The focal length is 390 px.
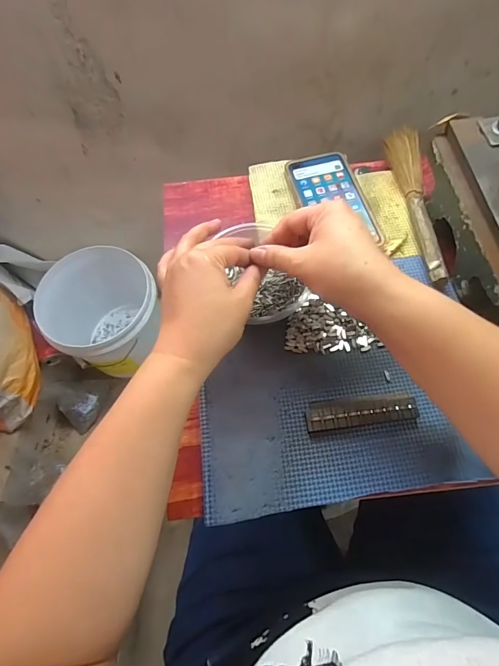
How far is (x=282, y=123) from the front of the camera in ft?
2.095

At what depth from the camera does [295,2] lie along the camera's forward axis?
49.5 centimetres

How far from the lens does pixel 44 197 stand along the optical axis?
0.815 meters

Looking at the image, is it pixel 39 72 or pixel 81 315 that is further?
pixel 81 315

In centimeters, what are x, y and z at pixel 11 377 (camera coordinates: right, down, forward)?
(-50.1, 9.4, 82.0)

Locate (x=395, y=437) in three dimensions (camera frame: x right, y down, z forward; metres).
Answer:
(0.130, 0.093, 0.347)

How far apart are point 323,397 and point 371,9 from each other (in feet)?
1.616

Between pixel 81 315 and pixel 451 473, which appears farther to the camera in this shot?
pixel 81 315

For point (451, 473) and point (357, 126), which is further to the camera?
point (357, 126)

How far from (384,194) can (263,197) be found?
5.81 inches

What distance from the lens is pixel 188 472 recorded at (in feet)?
1.158

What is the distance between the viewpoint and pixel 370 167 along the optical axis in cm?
50.9

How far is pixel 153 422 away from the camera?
26.8 cm

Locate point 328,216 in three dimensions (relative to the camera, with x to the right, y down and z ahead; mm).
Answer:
(59, -88, 293)

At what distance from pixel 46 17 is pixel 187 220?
1.082 feet

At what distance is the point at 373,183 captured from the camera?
19.22 inches

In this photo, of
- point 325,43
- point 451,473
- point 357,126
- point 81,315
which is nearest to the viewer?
point 451,473

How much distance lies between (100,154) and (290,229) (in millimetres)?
544

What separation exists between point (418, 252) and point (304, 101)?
13.42 inches

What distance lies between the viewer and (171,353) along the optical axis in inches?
10.95

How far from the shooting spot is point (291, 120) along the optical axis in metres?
0.636

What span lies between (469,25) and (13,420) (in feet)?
3.535

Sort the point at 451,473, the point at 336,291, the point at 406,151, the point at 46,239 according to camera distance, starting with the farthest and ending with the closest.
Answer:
the point at 46,239 > the point at 406,151 > the point at 451,473 > the point at 336,291
